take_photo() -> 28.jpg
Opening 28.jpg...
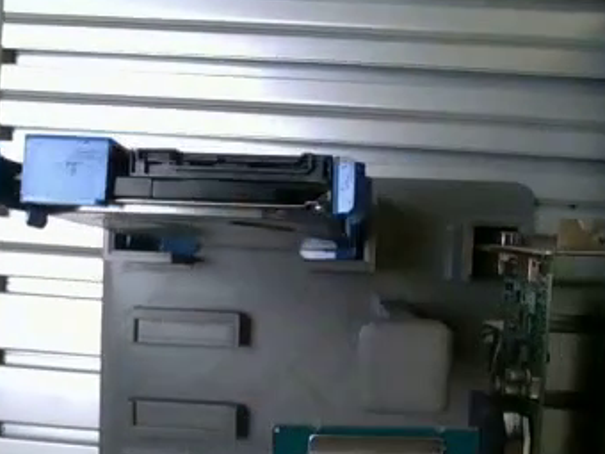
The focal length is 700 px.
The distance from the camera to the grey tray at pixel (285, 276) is 35 cm.
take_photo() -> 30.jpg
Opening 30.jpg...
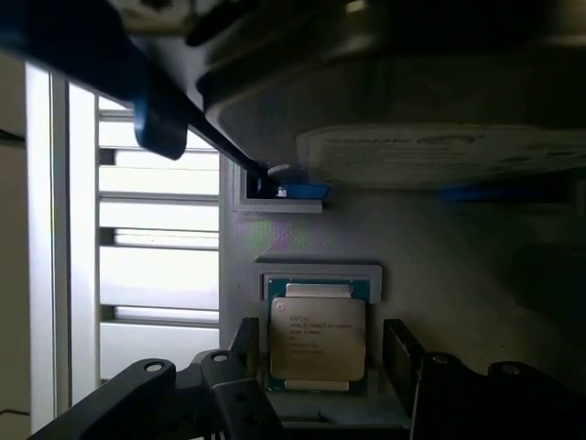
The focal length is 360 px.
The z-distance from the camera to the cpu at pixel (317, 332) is 15 cm.
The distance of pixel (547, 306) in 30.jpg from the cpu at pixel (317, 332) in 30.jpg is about 11 cm.
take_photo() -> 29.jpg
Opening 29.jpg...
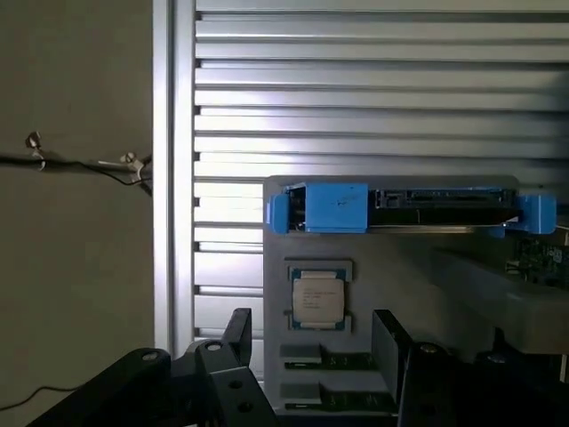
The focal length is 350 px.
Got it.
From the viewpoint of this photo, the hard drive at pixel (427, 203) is 15 cm away.
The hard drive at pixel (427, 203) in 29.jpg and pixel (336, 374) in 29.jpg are 21 cm apart.
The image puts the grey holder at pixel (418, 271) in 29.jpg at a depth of 29 cm.
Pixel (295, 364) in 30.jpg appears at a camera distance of 16 cm.
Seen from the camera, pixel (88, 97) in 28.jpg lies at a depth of 37 cm.
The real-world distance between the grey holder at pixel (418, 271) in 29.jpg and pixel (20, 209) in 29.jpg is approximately 132 cm.
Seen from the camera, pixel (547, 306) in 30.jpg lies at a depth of 16 cm.
